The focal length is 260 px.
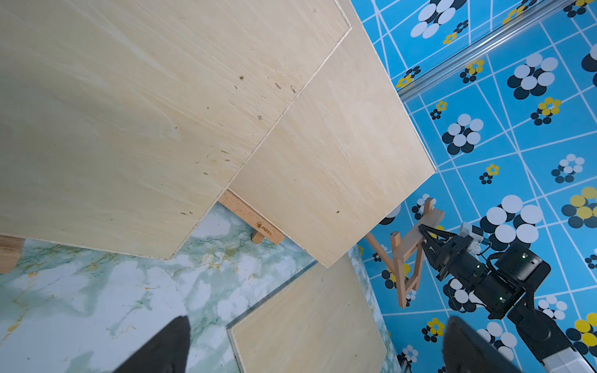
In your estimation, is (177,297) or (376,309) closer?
(177,297)

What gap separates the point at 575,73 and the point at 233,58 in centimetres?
86.1

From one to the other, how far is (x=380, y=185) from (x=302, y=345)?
31.1 centimetres

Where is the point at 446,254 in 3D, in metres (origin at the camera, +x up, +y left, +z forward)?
(-0.131, -0.305, 0.522)

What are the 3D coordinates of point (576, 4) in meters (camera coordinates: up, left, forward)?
(0.430, -0.701, 0.612)

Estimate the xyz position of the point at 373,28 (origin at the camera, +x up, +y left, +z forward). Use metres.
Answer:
(0.321, -0.163, 0.555)

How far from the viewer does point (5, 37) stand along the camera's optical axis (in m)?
0.150

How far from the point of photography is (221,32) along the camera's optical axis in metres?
0.192

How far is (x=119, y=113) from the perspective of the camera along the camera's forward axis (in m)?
0.194

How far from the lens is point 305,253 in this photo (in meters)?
0.620

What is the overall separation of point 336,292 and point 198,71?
0.589 metres

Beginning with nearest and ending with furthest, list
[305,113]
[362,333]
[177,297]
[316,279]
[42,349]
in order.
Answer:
[42,349], [177,297], [305,113], [316,279], [362,333]

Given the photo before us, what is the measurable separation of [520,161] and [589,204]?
165mm

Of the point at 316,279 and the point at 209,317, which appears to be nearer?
the point at 209,317

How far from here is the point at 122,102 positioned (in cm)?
19.1

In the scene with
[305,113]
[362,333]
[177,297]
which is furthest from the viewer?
[362,333]

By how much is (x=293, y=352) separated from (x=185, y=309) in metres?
0.217

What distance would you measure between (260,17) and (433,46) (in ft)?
2.154

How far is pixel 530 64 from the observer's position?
662 mm

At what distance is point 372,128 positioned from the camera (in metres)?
0.407

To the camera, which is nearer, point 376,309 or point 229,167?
point 229,167

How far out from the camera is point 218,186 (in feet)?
0.892

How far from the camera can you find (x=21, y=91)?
16.6 cm
